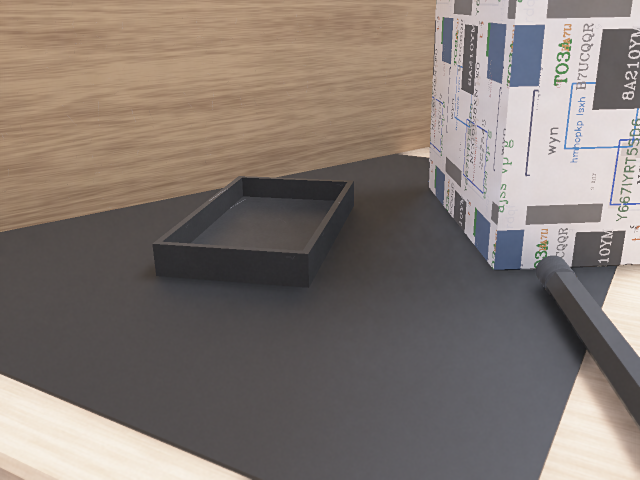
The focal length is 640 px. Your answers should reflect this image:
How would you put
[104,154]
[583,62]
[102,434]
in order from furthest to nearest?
[104,154], [583,62], [102,434]

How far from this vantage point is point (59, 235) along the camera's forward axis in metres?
0.27

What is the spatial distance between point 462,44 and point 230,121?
126mm

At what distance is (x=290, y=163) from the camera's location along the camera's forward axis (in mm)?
357

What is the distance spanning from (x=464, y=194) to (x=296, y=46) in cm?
13.4

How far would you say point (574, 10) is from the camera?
0.649 feet

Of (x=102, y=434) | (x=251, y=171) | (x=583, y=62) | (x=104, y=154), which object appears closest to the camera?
(x=102, y=434)

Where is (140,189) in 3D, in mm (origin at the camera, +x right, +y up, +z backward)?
(-87, 24, -309)

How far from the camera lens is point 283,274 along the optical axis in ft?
0.72

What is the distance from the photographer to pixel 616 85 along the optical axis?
0.679ft

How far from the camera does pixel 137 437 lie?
5.78 inches

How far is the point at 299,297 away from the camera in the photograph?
8.32 inches

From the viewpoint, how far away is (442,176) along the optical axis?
0.977 feet

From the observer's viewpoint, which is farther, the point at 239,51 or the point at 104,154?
the point at 239,51

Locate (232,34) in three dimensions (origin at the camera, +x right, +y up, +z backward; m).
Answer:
(-0.043, 0.101, -0.315)

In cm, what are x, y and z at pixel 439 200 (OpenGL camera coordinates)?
(5.7, 1.9, -30.5)

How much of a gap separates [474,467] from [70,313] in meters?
0.13

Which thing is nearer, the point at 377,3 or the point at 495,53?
the point at 495,53

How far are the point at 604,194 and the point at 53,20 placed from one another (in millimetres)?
227

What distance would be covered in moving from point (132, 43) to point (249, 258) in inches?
5.19

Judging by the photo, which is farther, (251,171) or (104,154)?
(251,171)

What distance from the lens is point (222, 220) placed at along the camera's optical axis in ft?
0.91

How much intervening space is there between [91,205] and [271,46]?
12.1 centimetres
